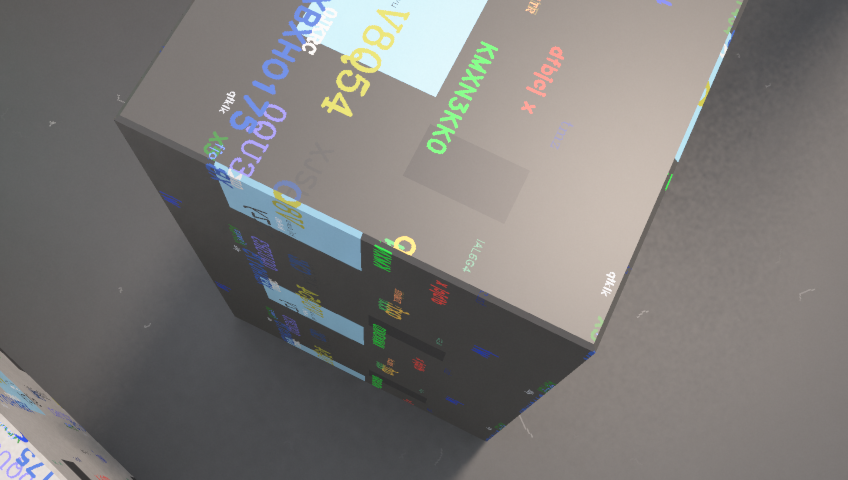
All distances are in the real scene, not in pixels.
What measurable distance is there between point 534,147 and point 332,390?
13.5cm

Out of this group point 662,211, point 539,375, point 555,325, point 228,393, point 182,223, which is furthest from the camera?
point 662,211

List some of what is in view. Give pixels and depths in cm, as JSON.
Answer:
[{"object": "box", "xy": [427, 175], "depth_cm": 13.5}]

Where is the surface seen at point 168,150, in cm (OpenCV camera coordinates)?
(-3.7, -1.3, 13.7)

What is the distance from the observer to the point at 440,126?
0.138m

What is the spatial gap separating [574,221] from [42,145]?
0.625ft

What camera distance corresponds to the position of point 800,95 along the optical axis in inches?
11.36

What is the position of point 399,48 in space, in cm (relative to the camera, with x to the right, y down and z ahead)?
(-0.4, -2.9, 14.1)

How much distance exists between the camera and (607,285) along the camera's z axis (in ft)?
0.433

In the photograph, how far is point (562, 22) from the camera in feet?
0.473

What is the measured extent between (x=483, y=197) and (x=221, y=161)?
0.124 ft

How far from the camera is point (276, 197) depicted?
0.439 ft

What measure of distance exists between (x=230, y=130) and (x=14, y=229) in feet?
0.505

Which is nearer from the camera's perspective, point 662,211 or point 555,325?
point 555,325

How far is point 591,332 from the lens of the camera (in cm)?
13.0

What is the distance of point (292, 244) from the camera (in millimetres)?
154

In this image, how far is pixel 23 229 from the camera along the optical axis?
26.3cm

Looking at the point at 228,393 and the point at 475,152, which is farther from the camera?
the point at 228,393
